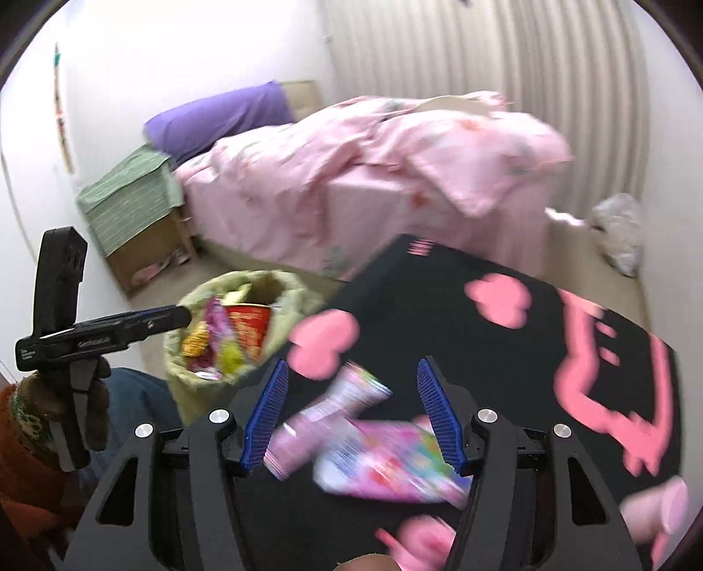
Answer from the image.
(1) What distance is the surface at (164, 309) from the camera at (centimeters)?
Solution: 17.9 cm.
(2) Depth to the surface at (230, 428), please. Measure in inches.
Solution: 2.7 in.
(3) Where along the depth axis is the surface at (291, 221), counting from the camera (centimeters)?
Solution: 59.3 cm.
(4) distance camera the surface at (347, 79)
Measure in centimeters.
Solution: 207.3 cm.
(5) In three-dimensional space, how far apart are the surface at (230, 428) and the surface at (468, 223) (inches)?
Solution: 16.2 in.
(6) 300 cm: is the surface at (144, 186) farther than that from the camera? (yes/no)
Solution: No.
